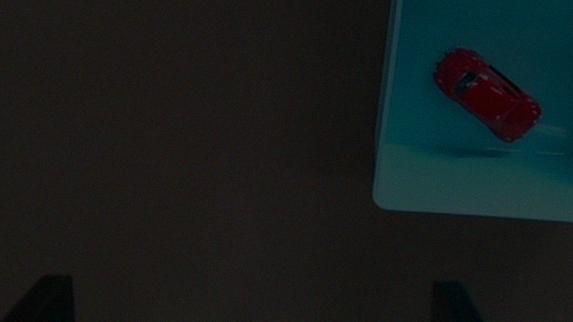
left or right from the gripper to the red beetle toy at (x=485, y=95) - Right.
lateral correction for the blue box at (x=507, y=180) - Right.
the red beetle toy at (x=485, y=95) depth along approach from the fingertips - 35.9 centimetres.
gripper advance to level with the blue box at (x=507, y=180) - 35.8 centimetres.
